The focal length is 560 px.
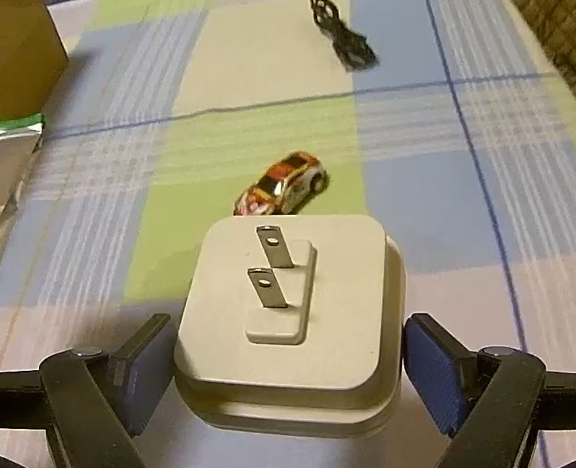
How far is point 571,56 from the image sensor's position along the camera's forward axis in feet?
2.610

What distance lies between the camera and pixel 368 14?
499 mm

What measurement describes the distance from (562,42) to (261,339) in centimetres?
83.8

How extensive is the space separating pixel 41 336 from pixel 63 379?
267mm

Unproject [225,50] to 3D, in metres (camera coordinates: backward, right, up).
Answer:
(-0.498, -0.057, 0.165)

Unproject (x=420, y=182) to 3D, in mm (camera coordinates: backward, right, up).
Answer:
(-358, 84, 32)

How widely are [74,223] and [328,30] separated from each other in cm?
26.6

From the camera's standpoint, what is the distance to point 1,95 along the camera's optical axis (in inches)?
16.73

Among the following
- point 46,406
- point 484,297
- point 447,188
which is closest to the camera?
point 46,406

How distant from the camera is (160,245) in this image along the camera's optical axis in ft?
1.179

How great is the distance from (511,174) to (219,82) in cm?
25.0

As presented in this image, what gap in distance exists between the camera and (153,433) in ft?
0.905

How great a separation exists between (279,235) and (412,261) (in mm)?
194

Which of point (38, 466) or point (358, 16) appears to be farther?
point (358, 16)

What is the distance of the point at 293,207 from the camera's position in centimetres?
36.1

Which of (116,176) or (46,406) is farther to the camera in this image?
(116,176)

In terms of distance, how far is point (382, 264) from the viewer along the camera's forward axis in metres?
0.139

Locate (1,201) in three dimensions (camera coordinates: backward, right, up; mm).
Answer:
(-195, -107, 11)

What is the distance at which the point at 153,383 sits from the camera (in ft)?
0.389

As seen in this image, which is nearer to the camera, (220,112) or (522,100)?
(522,100)

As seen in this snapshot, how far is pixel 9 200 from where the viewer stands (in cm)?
20.0

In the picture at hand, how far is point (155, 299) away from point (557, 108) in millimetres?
309

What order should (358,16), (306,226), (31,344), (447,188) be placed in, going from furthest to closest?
(358,16) → (447,188) → (31,344) → (306,226)
